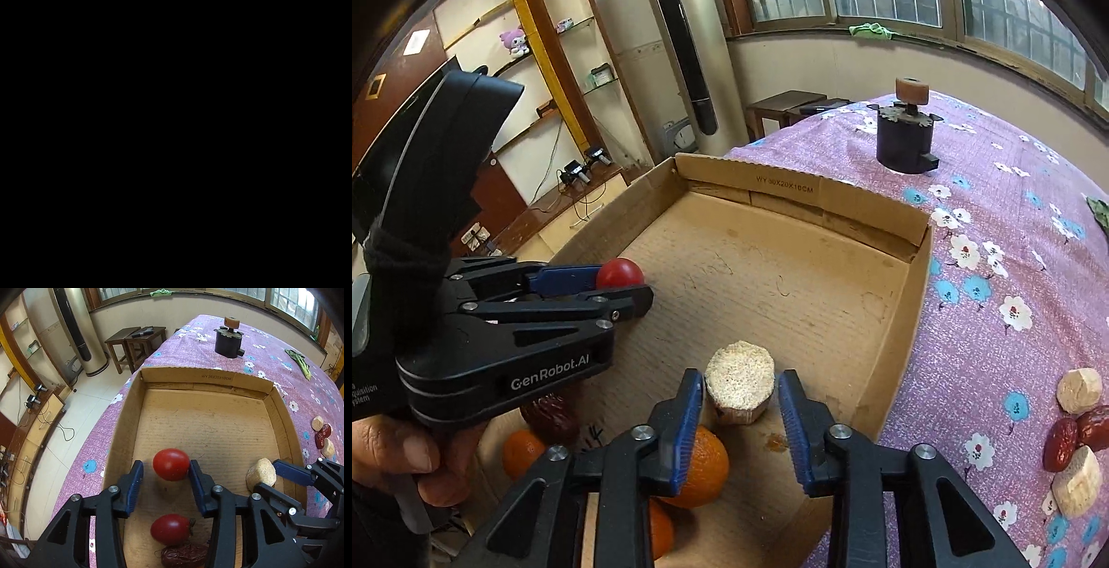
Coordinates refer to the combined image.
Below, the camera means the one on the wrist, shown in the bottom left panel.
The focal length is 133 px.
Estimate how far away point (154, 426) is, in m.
0.15
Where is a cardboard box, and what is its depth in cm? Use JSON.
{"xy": [205, 376], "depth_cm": 15.7}
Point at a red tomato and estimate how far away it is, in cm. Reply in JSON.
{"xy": [171, 464], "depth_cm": 10.6}
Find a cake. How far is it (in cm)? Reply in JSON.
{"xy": [261, 474], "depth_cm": 9.8}
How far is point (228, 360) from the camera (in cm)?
22.8
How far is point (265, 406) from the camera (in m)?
0.17
